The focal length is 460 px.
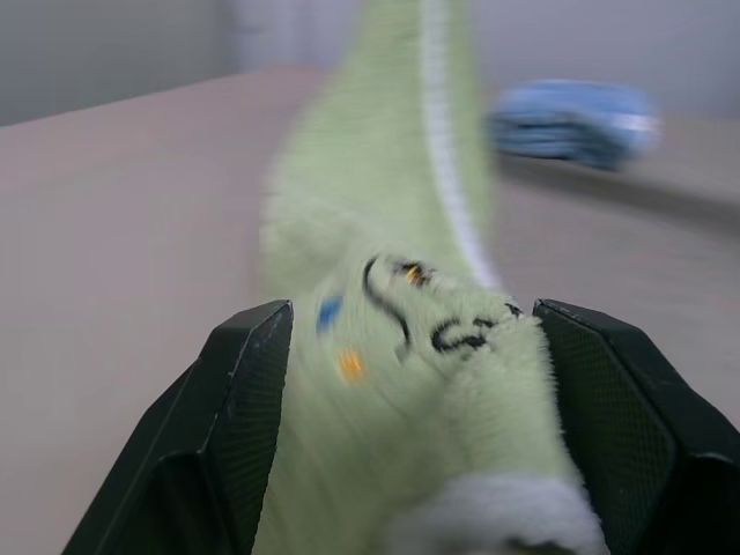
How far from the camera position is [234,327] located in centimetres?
7.9

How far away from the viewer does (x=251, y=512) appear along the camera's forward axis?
7.1cm

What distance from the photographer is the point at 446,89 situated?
19.2 centimetres

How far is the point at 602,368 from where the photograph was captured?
2.83 inches

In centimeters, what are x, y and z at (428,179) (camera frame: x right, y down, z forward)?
(2.4, -4.2, 18.8)

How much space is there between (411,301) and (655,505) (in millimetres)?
56

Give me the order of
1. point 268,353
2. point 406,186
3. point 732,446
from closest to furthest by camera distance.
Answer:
1. point 732,446
2. point 268,353
3. point 406,186

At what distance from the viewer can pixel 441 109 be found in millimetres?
190

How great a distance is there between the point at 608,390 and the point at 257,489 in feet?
0.190

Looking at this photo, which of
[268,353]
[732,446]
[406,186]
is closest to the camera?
[732,446]

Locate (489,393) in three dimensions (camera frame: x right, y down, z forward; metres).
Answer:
(0.020, 0.019, 0.077)

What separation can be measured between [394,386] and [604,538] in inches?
1.61

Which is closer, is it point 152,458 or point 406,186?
point 152,458

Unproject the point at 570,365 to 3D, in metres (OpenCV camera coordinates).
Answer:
(0.035, 0.015, 0.079)

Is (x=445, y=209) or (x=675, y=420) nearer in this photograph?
(x=675, y=420)

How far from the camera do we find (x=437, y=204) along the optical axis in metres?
0.188

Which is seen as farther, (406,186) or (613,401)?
(406,186)

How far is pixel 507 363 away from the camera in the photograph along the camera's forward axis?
0.081m

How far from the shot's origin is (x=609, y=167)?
36.6 centimetres

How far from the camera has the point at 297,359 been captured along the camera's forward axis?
102 millimetres

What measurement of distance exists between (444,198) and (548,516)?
14.1 cm

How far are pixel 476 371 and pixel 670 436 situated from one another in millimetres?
30
